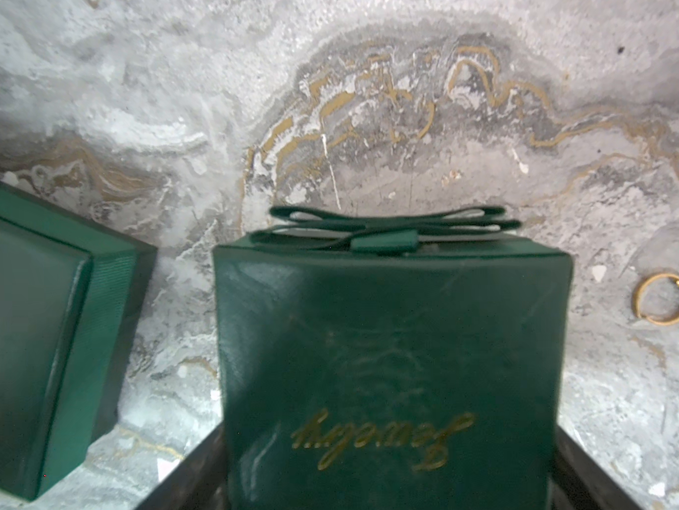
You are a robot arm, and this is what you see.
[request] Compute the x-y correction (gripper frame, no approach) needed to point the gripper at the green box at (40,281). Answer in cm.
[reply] 10.9 cm to the left / 3.3 cm up.
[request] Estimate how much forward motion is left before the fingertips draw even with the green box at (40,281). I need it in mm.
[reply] 24 mm.
